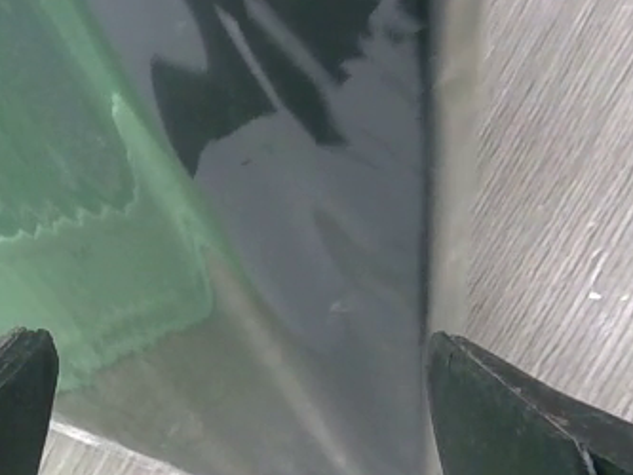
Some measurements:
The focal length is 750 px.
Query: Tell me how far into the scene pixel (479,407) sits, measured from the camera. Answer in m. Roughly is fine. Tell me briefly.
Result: About 0.12 m from the camera.
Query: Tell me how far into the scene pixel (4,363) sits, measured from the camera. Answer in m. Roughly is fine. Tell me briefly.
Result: About 0.12 m from the camera.
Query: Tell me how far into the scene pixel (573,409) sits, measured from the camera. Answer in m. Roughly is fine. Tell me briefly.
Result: About 0.10 m from the camera.
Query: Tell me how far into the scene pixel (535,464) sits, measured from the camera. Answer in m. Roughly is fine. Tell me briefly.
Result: About 0.10 m from the camera.
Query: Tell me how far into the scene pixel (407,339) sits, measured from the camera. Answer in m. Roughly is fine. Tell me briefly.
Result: About 0.15 m from the camera.
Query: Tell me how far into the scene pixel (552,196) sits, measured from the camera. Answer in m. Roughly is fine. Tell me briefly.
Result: About 0.27 m from the camera.
